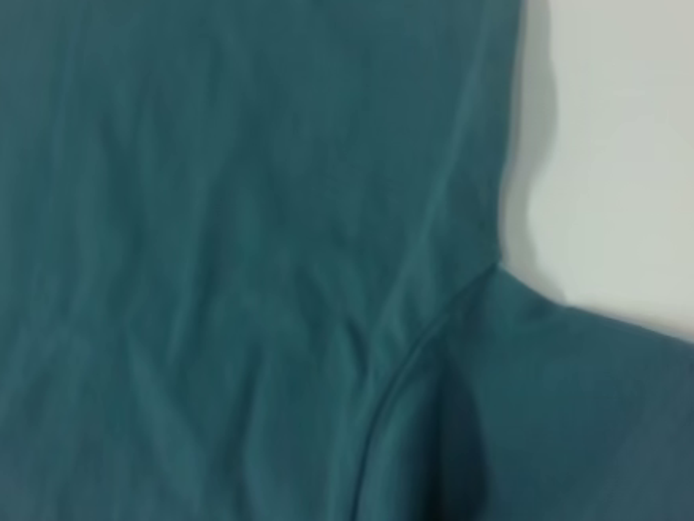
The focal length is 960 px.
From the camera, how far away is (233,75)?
1.040 feet

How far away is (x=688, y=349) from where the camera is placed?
23.7cm

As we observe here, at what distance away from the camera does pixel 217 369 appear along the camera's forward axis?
0.900 ft

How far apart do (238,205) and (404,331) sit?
0.07 metres

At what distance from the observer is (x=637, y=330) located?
24.4 centimetres

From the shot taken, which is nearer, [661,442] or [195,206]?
[661,442]

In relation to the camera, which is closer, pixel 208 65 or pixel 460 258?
pixel 460 258

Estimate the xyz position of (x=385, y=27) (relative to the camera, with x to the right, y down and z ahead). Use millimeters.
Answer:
(12, -74, 305)

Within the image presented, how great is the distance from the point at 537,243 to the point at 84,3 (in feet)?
0.66

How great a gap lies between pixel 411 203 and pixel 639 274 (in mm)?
65

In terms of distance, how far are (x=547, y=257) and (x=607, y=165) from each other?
0.03 metres

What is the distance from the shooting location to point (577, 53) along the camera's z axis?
0.926 feet

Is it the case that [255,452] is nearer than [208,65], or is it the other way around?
[255,452]

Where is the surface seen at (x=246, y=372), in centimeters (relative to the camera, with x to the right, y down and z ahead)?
(-2.9, 3.2, 27.1)

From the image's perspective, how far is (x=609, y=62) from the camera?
0.910ft

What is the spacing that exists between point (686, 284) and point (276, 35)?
6.03 inches

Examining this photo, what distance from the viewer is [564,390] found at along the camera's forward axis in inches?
9.58

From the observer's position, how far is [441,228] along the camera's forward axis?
27.0 cm

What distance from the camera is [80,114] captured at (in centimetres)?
33.5

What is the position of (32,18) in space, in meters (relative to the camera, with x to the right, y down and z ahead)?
(-0.121, -0.093, 0.365)

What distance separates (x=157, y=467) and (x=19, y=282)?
3.37 inches
